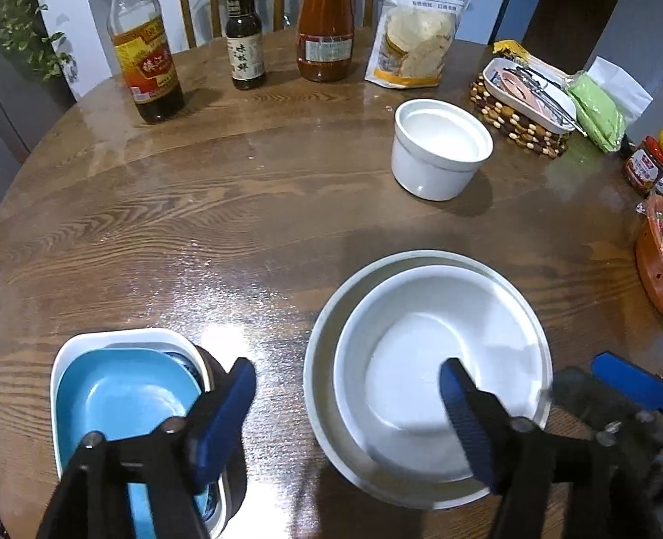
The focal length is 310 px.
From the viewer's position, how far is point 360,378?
6.89 inches

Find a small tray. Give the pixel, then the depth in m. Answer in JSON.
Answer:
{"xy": [522, 99], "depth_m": 0.307}

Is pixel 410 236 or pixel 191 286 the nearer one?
pixel 191 286

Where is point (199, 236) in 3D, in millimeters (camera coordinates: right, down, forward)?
(-110, -28, 240)

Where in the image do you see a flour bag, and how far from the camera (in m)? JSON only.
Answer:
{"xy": [415, 28], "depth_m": 0.271}

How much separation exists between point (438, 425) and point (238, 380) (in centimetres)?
13.8

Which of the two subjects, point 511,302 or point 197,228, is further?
point 197,228

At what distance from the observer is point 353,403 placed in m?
0.150

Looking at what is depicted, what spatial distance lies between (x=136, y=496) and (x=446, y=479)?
19.8 cm

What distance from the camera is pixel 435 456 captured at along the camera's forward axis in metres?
0.139

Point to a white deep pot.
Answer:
(438, 154)

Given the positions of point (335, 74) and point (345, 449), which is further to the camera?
point (335, 74)

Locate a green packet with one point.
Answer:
(597, 109)

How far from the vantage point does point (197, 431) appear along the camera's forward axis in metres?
0.070

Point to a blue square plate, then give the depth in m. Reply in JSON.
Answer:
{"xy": [118, 401], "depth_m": 0.165}

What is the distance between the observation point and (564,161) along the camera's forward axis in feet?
1.044

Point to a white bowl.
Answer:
(445, 356)

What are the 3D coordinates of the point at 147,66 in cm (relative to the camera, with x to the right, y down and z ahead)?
(-20.8, -22.5, 24.2)

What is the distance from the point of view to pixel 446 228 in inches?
9.88

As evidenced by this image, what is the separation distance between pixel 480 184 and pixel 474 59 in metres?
0.375

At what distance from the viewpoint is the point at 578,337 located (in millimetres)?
207

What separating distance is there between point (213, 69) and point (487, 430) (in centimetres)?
52.0

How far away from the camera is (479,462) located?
0.067m
